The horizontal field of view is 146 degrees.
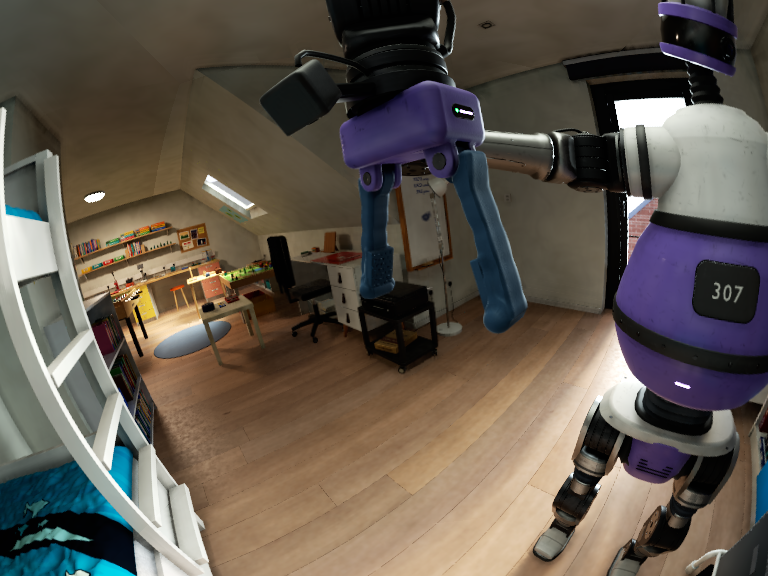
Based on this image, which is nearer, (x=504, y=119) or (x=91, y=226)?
(x=504, y=119)

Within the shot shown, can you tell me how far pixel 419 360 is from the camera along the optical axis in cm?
231.2

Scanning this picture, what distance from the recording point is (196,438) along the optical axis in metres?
1.602

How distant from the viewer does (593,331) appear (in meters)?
2.149

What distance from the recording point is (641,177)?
0.327m

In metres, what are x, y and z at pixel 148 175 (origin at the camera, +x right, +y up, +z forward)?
(-3.482, 1.663, 3.296)

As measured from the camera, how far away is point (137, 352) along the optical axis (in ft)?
10.460

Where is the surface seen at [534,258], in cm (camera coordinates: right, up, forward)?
(155.5, 30.5, 284.8)

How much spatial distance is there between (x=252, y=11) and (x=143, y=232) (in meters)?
5.423

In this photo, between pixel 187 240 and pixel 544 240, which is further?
pixel 187 240

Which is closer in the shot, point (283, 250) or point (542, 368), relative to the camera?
point (542, 368)

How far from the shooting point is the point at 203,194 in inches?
184.68

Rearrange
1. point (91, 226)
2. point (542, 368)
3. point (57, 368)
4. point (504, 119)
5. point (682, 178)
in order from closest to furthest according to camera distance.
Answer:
point (682, 178) < point (57, 368) < point (542, 368) < point (504, 119) < point (91, 226)

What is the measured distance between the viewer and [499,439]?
53.83 inches

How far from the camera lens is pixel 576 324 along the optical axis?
233.4cm

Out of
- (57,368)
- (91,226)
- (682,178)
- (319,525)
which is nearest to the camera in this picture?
(682,178)

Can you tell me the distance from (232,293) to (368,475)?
17.804 ft

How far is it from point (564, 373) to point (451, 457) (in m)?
1.022

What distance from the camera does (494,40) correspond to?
1625 millimetres

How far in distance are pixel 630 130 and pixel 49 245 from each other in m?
1.445

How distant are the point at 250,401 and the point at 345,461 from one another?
3.346 ft

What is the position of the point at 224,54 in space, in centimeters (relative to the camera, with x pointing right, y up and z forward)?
(-100.8, 147.5, 131.6)

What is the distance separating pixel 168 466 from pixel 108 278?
5344 mm
